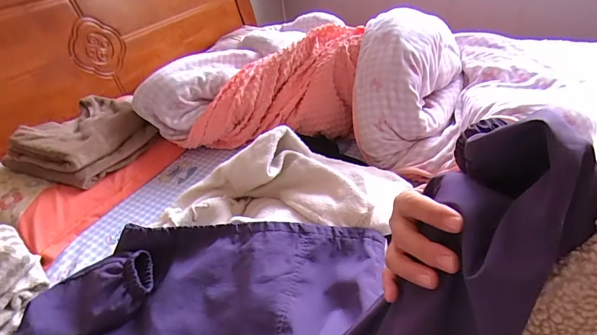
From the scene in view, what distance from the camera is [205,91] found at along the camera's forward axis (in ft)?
3.790

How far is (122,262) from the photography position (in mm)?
705

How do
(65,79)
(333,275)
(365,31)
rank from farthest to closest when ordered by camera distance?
(65,79) → (365,31) → (333,275)

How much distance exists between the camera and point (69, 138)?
41.20 inches

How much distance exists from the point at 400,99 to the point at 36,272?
91.6 cm

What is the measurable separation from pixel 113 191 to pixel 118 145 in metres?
0.142

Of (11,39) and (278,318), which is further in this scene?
(11,39)

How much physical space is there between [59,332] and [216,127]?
0.649 meters

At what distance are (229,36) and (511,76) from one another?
1470mm

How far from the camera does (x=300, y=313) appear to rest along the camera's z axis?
22.16 inches

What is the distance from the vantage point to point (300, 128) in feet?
3.550

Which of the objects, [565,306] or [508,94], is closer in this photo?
[565,306]

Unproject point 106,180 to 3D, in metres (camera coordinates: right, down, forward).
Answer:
(-0.534, 0.034, 1.042)

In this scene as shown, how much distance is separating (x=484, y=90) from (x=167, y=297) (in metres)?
0.939

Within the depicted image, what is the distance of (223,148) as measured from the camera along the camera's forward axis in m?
1.195

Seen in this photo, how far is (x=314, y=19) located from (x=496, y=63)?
34.43 inches

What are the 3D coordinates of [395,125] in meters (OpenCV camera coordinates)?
(0.249, -0.108, 0.901)

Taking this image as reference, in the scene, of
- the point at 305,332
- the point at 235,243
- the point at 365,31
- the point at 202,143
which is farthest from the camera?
the point at 202,143

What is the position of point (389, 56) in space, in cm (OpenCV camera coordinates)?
(24.0, -28.9, 91.5)

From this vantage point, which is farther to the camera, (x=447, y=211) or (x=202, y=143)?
(x=202, y=143)

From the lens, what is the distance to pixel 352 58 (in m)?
1.061

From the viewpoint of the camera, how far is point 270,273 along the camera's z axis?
0.613 metres

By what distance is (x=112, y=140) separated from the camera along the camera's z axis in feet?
3.533
